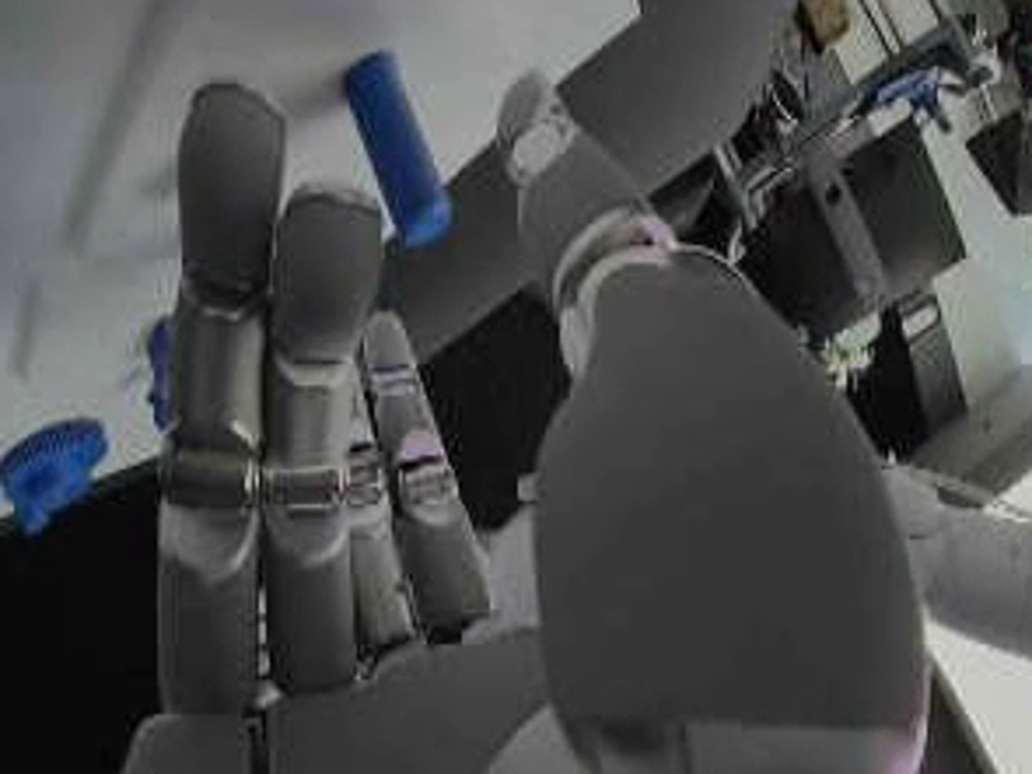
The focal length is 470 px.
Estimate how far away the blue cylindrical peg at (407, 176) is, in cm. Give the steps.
True size ≈ 4.6 cm
Edge pixels: (365, 59), (431, 243)
Apparent size = sqrt((431 - 365)^2 + (243 - 59)^2) = 195 px
Depth = focal length * true size / apparent size = 470 * 4.6 / 195 = 11.1 cm
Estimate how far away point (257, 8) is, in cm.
8.2
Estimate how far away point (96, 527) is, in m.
0.50
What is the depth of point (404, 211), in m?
0.11
